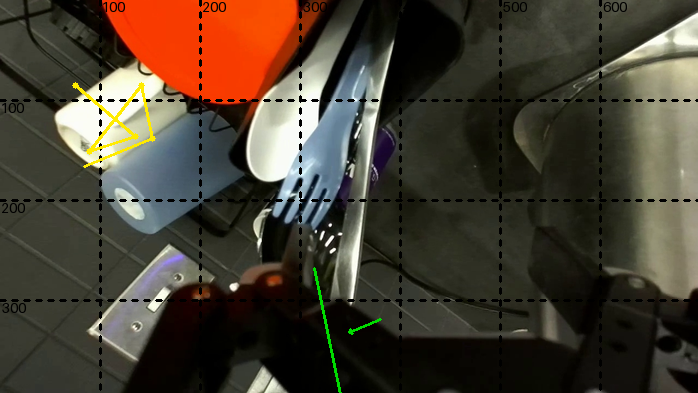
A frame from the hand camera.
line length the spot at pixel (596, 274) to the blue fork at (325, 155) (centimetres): 12.7
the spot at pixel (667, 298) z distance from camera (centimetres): 11.6
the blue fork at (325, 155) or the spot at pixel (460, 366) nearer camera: spot at pixel (460, 366)
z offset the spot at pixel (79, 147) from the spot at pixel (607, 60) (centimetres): 12.0
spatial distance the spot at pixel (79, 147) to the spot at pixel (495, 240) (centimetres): 44.3
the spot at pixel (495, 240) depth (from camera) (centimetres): 45.0
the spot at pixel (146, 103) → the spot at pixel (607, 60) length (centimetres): 38.3
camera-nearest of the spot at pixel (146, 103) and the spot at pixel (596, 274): spot at pixel (596, 274)
